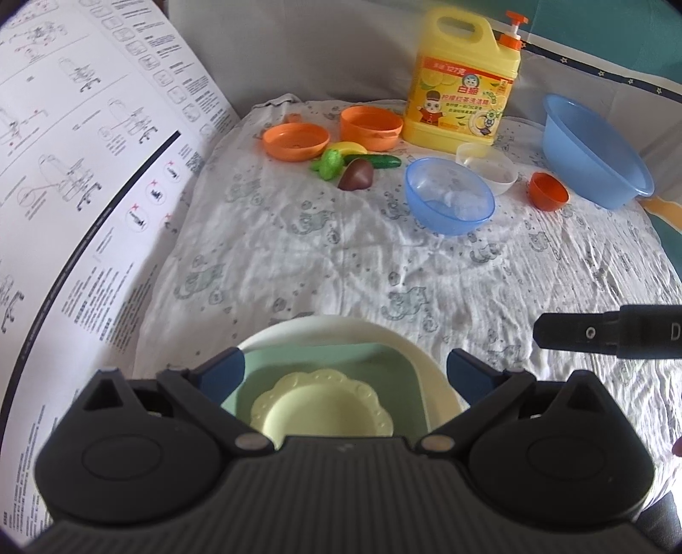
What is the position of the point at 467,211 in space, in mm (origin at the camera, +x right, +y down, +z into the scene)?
(152, -76, 364)

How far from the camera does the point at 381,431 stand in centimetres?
19.3

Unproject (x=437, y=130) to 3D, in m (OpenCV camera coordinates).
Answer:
(0.141, -0.214, 0.425)

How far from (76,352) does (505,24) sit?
30.86 inches

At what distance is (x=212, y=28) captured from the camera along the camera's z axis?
17.22 inches

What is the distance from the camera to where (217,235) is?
12.48 inches

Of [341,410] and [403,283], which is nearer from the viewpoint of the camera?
[341,410]

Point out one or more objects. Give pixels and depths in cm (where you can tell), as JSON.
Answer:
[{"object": "small orange cup", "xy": [549, 191], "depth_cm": 39.4}, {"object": "yellow detergent jug", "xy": [463, 85], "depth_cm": 36.3}, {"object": "orange pot", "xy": [371, 125]}, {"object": "orange toy pan", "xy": [296, 141], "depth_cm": 42.5}, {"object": "small yellow scalloped plate", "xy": [324, 404], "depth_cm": 20.8}, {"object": "blue bowl", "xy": [450, 195], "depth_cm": 37.8}]

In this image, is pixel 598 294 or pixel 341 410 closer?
pixel 341 410

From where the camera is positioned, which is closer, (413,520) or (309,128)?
(413,520)

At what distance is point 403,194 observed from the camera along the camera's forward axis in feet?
1.221

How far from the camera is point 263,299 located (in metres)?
0.271

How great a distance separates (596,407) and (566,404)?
0.013 meters

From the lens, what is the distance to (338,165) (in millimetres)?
365

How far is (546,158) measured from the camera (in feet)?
1.649

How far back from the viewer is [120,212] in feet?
0.942

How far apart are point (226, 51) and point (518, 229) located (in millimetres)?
601

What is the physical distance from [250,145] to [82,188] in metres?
0.239
